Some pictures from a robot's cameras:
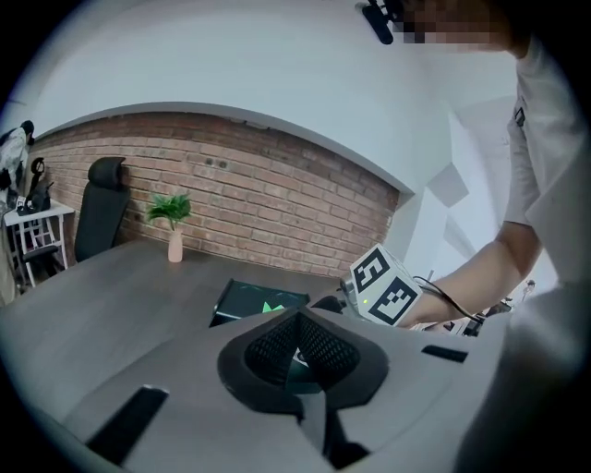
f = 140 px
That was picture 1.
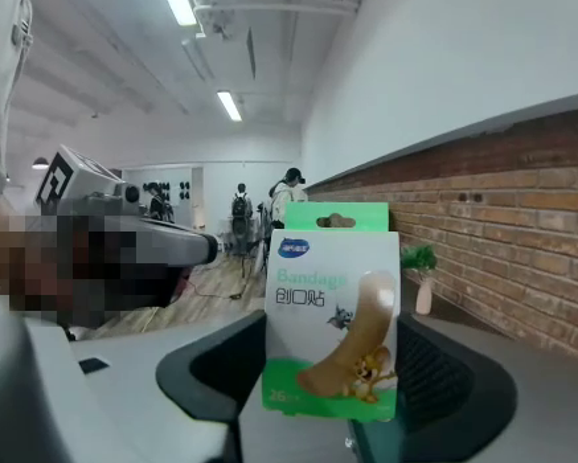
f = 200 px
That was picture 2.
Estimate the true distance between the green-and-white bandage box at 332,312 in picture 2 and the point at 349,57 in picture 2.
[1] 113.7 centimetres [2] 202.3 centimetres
[2] 202.3 centimetres
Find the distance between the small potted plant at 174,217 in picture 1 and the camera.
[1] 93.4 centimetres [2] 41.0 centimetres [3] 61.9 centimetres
[2] 41.0 centimetres
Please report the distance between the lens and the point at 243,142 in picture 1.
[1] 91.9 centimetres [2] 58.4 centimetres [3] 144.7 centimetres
[2] 58.4 centimetres
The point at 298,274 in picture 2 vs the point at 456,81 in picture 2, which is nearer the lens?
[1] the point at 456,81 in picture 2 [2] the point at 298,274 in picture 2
[2] the point at 298,274 in picture 2
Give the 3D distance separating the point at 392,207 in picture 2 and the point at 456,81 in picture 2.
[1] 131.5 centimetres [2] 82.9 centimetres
[2] 82.9 centimetres
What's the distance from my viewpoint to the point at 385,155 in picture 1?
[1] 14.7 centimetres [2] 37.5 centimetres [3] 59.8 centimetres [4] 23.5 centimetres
[3] 59.8 centimetres
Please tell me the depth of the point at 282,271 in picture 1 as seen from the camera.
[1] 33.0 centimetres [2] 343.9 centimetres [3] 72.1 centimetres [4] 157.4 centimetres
[3] 72.1 centimetres
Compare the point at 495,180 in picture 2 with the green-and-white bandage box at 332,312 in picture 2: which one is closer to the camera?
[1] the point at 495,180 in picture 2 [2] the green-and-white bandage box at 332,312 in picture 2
[2] the green-and-white bandage box at 332,312 in picture 2
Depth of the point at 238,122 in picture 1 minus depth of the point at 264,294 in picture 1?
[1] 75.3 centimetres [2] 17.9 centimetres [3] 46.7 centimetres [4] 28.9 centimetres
[2] 17.9 centimetres
